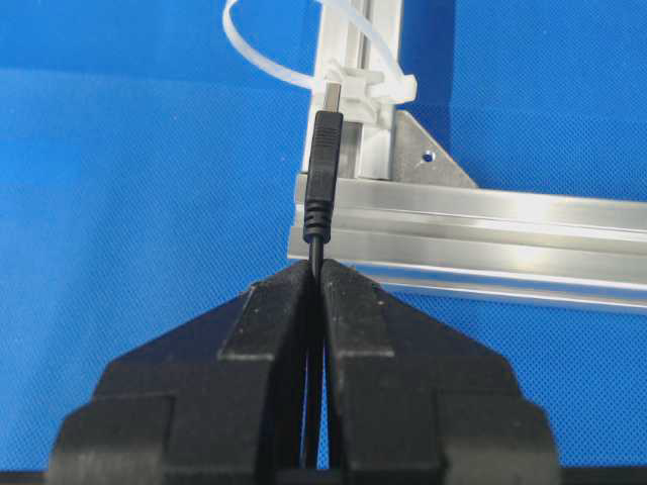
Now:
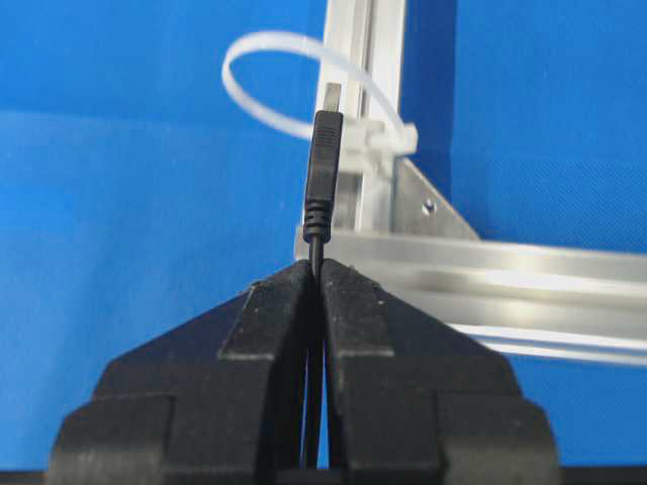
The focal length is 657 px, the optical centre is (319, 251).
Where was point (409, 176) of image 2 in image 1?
[409, 126]
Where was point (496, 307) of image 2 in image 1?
[496, 252]
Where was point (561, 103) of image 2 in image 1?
[560, 55]
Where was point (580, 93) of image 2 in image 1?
[579, 45]
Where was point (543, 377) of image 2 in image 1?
[541, 323]
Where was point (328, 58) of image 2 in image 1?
[329, 2]
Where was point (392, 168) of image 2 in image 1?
[392, 118]
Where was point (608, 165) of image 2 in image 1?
[606, 116]
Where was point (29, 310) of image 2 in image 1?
[33, 264]
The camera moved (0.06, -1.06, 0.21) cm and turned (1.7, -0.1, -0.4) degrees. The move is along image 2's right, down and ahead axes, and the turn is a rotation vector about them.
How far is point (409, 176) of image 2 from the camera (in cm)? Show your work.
Same point in image 1: (409, 126)
Lens distortion: small
With the camera's turn undone = (409, 126) rotated by (-1.7, 0.1, 0.4) degrees = (410, 147)
Parallax in y = 147 - 176 = -29 px
Pixels from centre = 147 - 251 = -104 px
Depth = (focal length * move down - pixels from centre * move ahead) / parallax = (657 * (-1.06) - (-104) * 0.21) / (-29) = (-696.42 - (-21.84)) / (-29) = -674.58 / (-29) = 23.3 cm
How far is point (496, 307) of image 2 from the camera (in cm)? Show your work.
Same point in image 1: (496, 252)
Lens distortion: small
With the camera's turn undone = (496, 252) rotated by (-1.7, 0.1, 0.4) degrees = (497, 273)
Parallax in y = 273 - 307 = -34 px
Pixels from centre = 273 - 251 = 22 px
Depth = (focal length * move down - pixels from centre * move ahead) / parallax = (657 * (-1.06) - 22 * 0.21) / (-34) = (-696.42 - 4.62) / (-34) = -701.04 / (-34) = 20.6 cm
